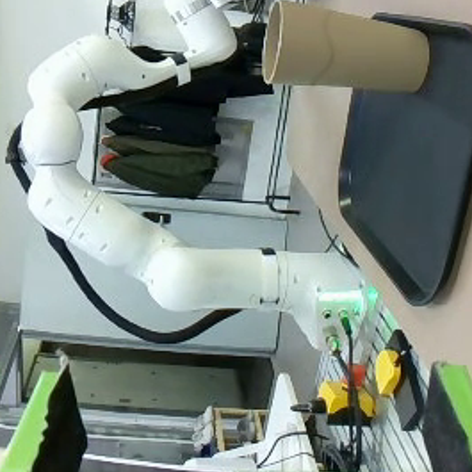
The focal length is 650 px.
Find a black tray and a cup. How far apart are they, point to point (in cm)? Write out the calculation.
Black tray: pixel (414, 145), depth ≈ 65.5 cm
Cup: pixel (314, 45), depth ≈ 59.2 cm
Gap across the image ≈ 14.2 cm
Depth gap = 65.5 − 59.2 = 6.3 cm
Distance = √(gap across the image² + depth gap²) = √(14.2² + 6.3²) = 15.5 cm
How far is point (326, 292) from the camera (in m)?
1.101
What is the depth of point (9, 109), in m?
4.262
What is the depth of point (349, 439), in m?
1.037
